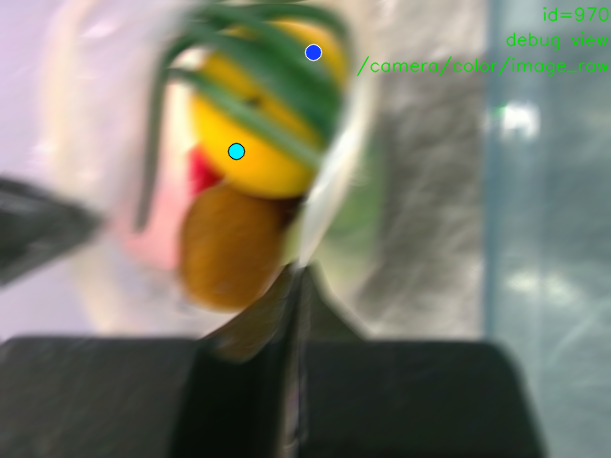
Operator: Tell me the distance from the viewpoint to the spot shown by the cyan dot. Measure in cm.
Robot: 14.9
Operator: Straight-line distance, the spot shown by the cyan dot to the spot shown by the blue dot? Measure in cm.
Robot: 4.7
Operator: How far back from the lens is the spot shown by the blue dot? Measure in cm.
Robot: 13.5
